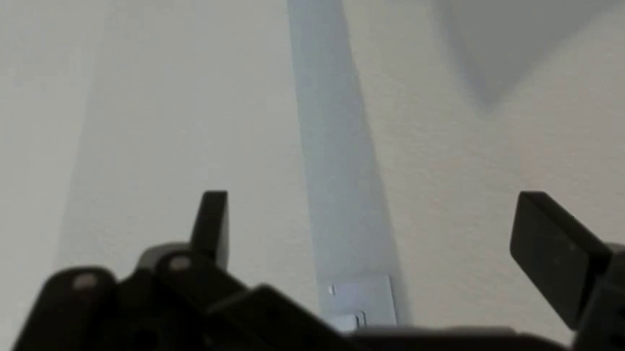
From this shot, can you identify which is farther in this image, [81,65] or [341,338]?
[81,65]

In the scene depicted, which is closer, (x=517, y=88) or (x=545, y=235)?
(x=545, y=235)

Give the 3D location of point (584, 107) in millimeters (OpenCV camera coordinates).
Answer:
(189, -48, 385)

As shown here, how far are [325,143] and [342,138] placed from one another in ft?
0.043

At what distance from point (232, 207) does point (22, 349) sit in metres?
0.291

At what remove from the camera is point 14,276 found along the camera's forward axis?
1.191ft

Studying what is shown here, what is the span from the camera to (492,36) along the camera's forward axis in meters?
0.434

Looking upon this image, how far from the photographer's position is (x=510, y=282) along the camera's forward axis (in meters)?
0.326

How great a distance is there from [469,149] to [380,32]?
0.138 meters

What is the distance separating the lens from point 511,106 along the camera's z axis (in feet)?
1.294

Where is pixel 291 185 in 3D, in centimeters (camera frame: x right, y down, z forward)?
(-1.5, 0.7, 38.2)

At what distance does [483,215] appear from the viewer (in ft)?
1.151

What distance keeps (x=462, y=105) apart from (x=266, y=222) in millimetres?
168

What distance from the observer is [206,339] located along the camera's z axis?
0.331 feet

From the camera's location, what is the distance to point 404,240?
34.8cm

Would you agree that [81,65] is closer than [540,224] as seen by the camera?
No

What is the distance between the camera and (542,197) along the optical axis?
0.515 feet
